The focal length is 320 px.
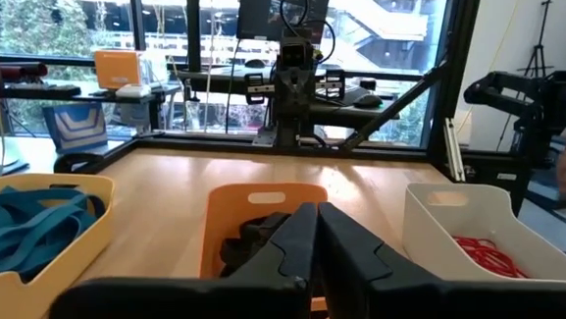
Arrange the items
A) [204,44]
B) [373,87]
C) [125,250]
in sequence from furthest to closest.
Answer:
[373,87] → [204,44] → [125,250]

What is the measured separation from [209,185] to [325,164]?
0.267 m

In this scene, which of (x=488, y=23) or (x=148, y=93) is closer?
(x=148, y=93)

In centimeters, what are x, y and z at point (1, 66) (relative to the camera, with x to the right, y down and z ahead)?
(-186.5, -61.8, 211.4)

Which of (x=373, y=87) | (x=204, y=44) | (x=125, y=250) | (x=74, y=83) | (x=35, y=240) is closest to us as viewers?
(x=35, y=240)

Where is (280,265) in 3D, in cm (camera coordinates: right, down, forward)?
(-0.1, 2.1, 6.3)

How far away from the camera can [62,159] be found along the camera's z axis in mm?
585

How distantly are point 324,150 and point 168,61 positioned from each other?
210.3cm

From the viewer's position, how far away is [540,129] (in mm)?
722

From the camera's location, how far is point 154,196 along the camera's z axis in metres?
0.525

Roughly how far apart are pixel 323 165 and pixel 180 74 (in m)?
0.712

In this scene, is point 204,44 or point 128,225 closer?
point 128,225

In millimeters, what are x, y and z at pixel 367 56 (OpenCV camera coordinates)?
(922, -1125, 3453)

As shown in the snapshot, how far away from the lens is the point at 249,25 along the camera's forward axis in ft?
3.456

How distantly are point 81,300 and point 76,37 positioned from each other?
4.012m

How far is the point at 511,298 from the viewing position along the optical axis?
3.4cm

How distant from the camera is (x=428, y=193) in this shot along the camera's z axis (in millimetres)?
424

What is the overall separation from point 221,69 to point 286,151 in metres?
0.553

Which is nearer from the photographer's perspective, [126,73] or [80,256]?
[80,256]

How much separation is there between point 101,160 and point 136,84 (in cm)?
164.5

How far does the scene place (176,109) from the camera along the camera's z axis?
2650 mm

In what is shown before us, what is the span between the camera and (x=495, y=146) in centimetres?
330.6

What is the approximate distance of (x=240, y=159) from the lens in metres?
0.717
